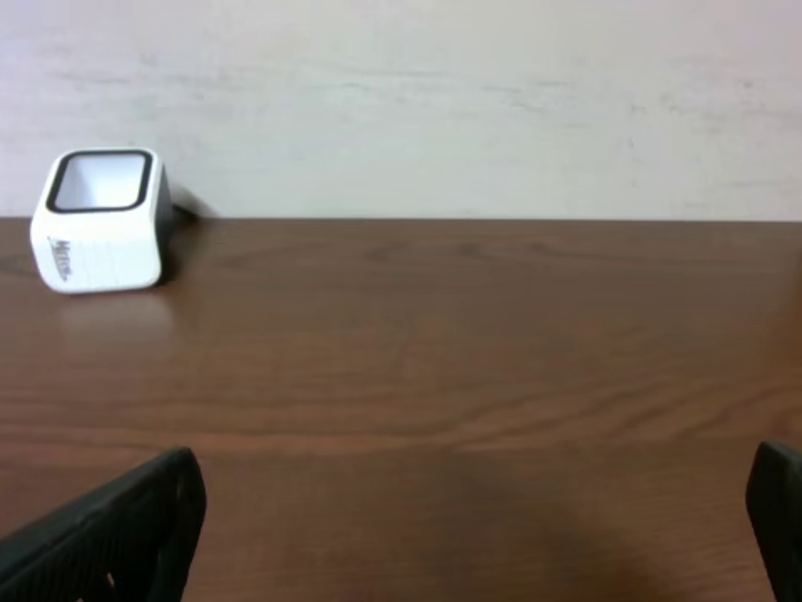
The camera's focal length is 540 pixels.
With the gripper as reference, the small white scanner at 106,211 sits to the left.
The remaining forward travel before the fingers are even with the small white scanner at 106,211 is 13.5 inches.
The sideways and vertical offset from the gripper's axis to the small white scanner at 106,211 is 11.3 inches to the left and 1.7 inches down.
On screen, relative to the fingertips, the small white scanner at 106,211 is higher.
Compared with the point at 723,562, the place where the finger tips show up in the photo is higher.
